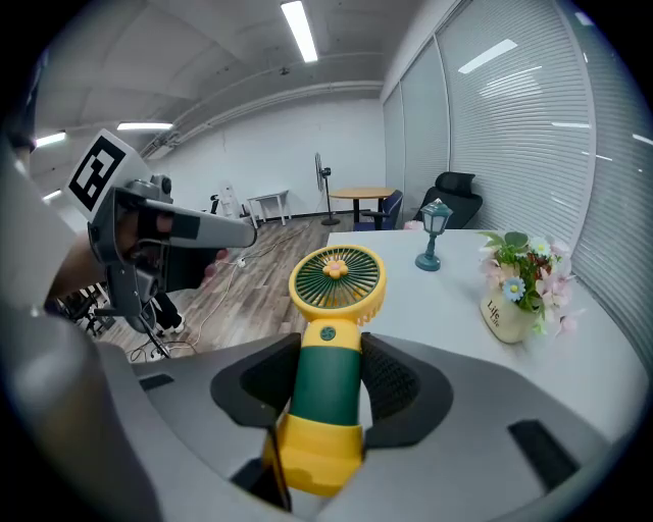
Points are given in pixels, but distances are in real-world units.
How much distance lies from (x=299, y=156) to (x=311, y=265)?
144.87 inches

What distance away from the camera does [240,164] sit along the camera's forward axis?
3040 millimetres

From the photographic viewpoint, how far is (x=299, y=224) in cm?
333.5

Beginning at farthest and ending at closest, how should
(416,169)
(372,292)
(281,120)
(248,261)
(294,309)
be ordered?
(281,120) → (248,261) → (416,169) → (294,309) → (372,292)

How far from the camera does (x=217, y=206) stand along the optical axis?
348.5 centimetres

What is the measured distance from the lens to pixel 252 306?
133.0cm

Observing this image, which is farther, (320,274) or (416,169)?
(416,169)

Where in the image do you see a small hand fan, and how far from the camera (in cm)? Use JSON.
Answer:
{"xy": [329, 337], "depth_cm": 9.6}

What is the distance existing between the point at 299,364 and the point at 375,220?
125.0cm

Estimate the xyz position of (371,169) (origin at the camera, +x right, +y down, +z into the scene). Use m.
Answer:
(0.880, -1.929, 3.015)

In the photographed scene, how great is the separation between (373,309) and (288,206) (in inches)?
151.64

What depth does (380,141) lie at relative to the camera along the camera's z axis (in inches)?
106.10

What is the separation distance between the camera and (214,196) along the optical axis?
10.249ft

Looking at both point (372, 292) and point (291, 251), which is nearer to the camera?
point (372, 292)

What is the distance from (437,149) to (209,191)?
4.881 metres

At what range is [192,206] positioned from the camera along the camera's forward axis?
11.532ft

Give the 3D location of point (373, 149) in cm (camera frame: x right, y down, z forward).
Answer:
(90.0, -231.1, 279.8)

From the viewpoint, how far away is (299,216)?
12.140ft
